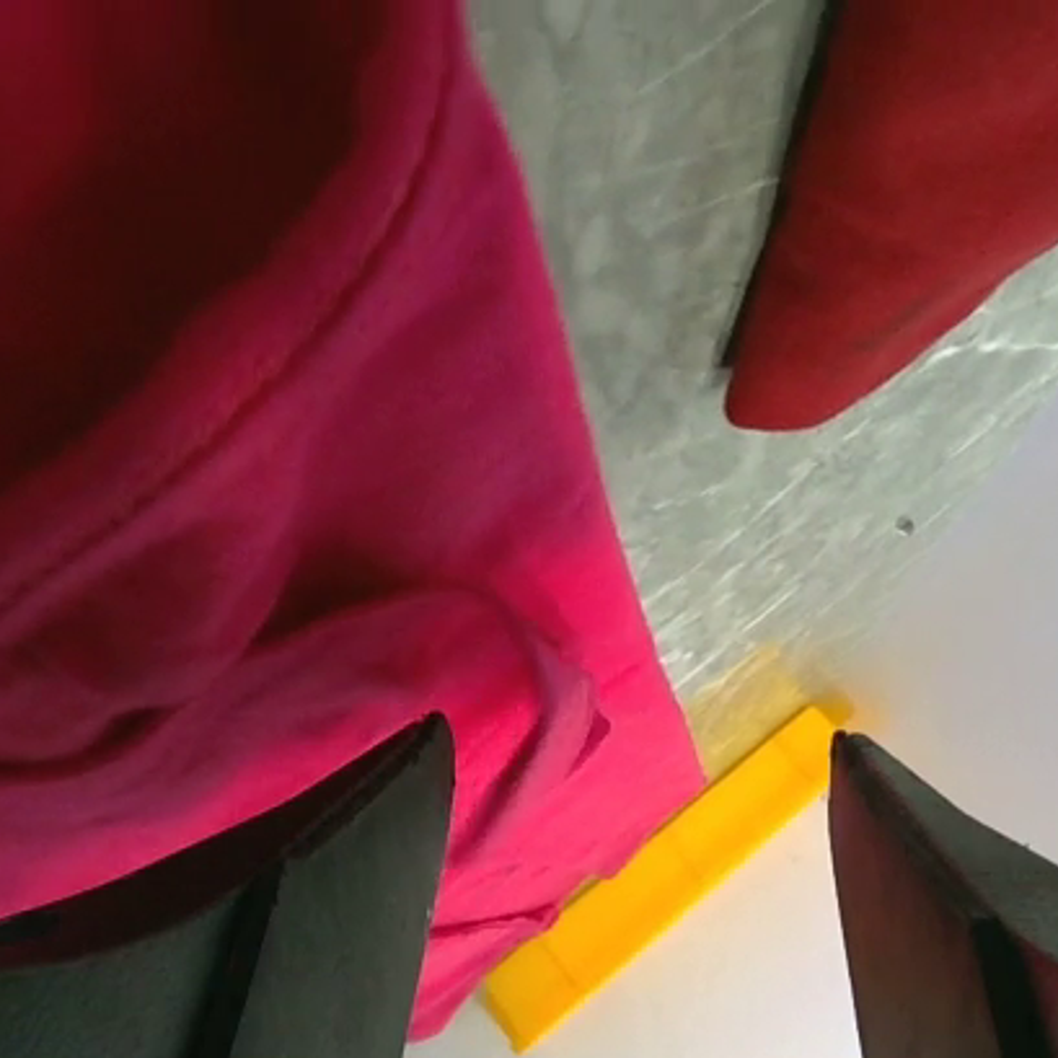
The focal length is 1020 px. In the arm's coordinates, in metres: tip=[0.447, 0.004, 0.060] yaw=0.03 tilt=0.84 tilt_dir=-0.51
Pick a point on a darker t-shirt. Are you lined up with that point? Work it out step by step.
Darker t-shirt: pixel (1020, 182)
Going straight down, the gripper lands at: (488, 585)
Offset right in the image ≈ 0.087 m
Offset up in the image ≈ 0.034 m
Image right, in the arm's axes = (cos(yaw), sin(yaw)) = (cos(0.03), sin(0.03)) = (1.000, 0.030)
Image up, in the arm's axes = (-sin(yaw), cos(yaw)) = (-0.030, 1.000)
Move = offset right × image right + offset up × image up = 0.087 × (1.000, 0.030) + 0.034 × (-0.030, 1.000) = (0.086, 0.037) m
Goal = tip + move = (0.447, 0.004) + (0.086, 0.037) = (0.533, 0.041) m
Length of the move = √(0.086² + 0.037²) = 0.094 m
Lined up (within 0.02 m)? 0.094 ≥ 0.02, so no
